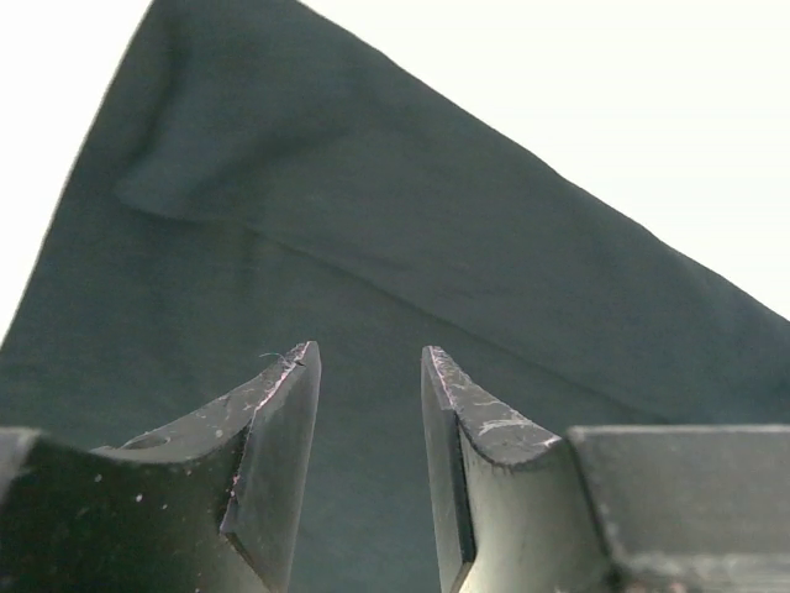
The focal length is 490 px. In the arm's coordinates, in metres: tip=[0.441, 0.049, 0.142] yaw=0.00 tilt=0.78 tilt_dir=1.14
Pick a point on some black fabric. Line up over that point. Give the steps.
Black fabric: pixel (275, 192)
Where the gripper would land: (292, 292)
Offset right in the picture ≈ -0.007 m
Offset up in the picture ≈ 0.052 m
Picture right, in the arm's axes = (cos(yaw), sin(yaw)) = (cos(0.00), sin(0.00)) = (1.000, 0.000)
Picture up, in the arm's axes = (-sin(yaw), cos(yaw)) = (0.000, 1.000)
Move = offset right × picture right + offset up × picture up = -0.007 × (1.000, 0.000) + 0.052 × (0.000, 1.000) = (-0.007, 0.052) m
Target = tip + move = (0.441, 0.049) + (-0.007, 0.052) = (0.434, 0.101) m
Distance to move = √((-0.007)² + 0.052²) = 0.052 m
Lined up before moving (within 0.02 m)? 0.052 ≥ 0.02, so no
